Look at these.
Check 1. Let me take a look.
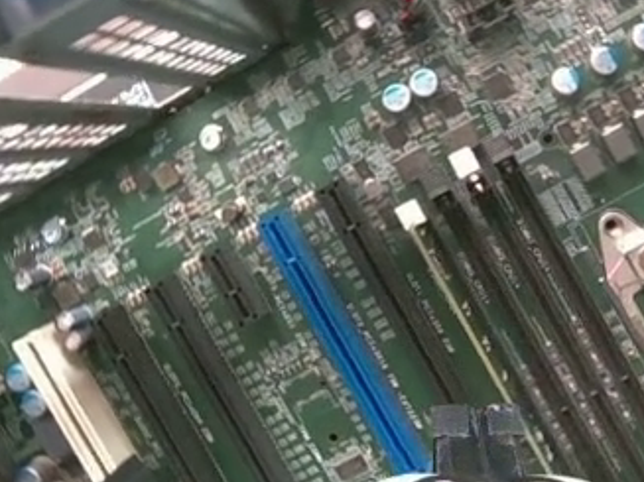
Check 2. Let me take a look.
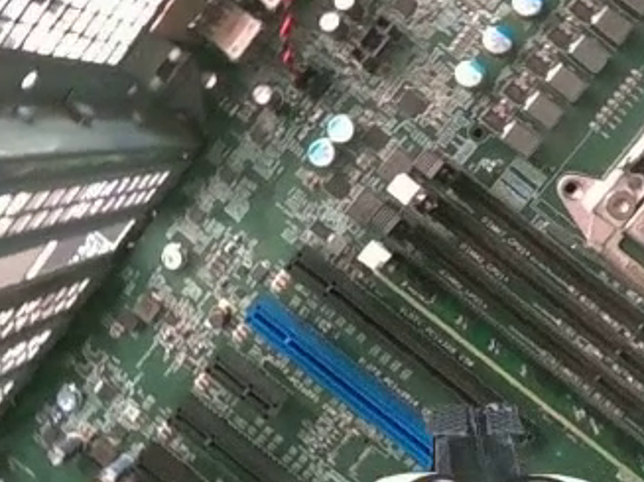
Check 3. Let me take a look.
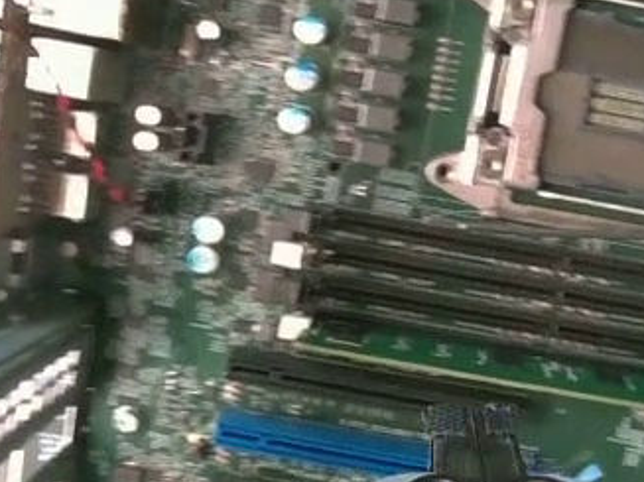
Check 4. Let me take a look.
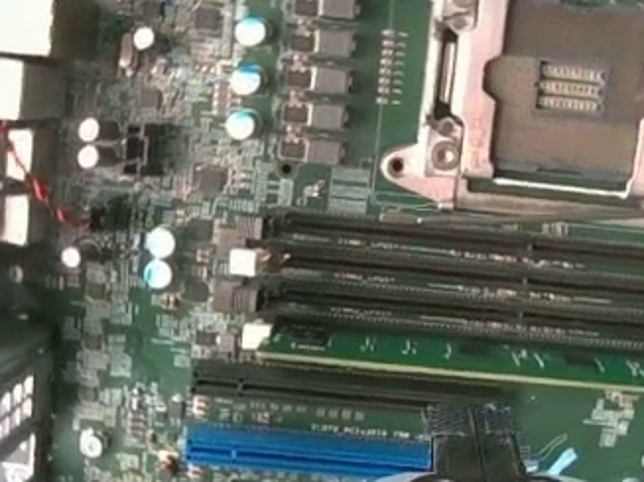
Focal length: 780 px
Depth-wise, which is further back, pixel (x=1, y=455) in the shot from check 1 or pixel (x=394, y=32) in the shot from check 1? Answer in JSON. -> {"result": "pixel (x=1, y=455) in the shot from check 1"}
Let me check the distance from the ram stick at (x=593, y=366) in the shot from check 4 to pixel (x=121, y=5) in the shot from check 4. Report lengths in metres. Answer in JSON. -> {"result_m": 0.172}
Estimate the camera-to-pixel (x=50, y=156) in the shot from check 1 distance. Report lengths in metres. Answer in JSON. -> {"result_m": 0.222}
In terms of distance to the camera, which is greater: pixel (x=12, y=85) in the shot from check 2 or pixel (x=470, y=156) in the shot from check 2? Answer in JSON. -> {"result": "pixel (x=470, y=156) in the shot from check 2"}
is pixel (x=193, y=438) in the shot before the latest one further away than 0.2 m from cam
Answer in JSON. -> {"result": true}
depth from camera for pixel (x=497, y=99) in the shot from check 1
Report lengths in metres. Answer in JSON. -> {"result_m": 0.224}
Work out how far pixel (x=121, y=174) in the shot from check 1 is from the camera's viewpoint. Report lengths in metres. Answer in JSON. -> {"result_m": 0.250}
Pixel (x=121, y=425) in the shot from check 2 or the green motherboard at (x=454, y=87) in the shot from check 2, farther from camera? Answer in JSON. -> {"result": "pixel (x=121, y=425) in the shot from check 2"}
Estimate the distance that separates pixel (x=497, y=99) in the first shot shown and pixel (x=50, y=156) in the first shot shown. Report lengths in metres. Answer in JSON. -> {"result_m": 0.127}
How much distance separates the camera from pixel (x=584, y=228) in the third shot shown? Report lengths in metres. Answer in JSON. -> {"result_m": 0.223}
